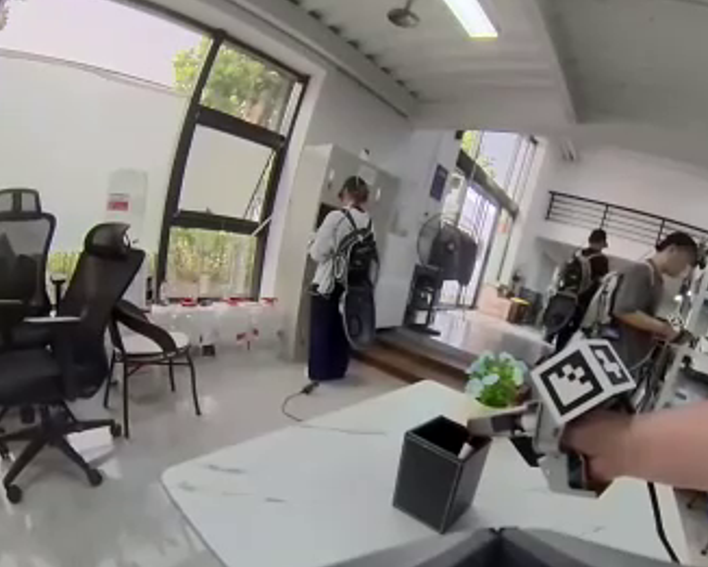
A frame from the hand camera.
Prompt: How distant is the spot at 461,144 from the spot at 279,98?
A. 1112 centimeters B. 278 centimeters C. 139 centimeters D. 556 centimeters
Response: B

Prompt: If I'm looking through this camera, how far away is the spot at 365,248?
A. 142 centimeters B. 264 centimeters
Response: B

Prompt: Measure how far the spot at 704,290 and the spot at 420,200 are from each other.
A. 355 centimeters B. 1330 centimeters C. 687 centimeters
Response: A

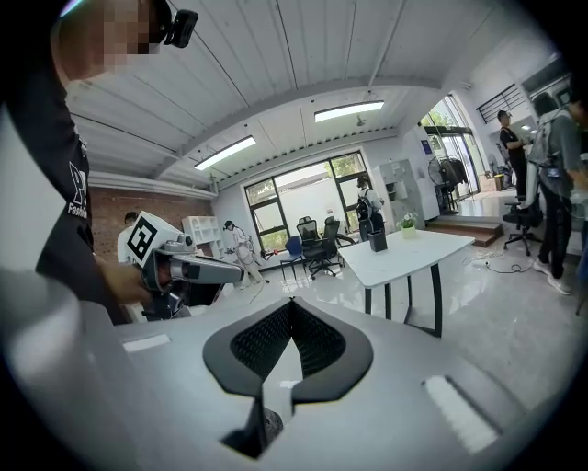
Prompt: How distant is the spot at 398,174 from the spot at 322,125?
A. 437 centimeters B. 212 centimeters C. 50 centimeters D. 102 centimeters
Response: B

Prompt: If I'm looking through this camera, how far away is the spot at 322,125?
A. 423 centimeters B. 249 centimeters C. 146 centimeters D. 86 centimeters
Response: B

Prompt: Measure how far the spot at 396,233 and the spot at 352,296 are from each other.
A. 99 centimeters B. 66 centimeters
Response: A

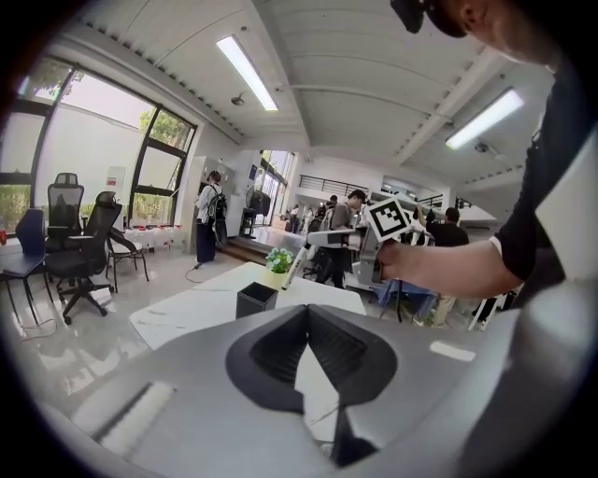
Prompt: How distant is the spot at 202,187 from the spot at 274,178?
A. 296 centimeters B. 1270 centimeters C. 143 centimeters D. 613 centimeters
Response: A

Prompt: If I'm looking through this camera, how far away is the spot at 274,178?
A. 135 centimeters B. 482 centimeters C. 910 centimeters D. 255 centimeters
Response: B

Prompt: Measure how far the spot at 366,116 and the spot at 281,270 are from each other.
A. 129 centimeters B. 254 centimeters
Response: B

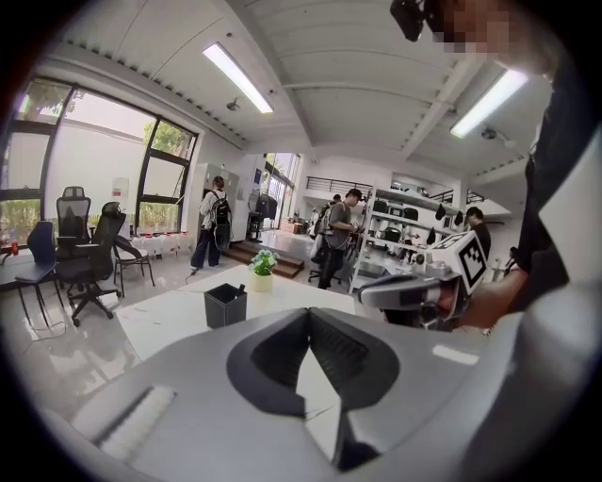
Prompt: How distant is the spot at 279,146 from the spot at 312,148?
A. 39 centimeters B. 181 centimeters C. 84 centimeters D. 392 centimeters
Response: C

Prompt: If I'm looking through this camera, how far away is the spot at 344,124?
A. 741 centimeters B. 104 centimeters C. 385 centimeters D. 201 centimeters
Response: D

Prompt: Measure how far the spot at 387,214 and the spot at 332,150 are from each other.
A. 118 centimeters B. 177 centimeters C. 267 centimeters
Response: B

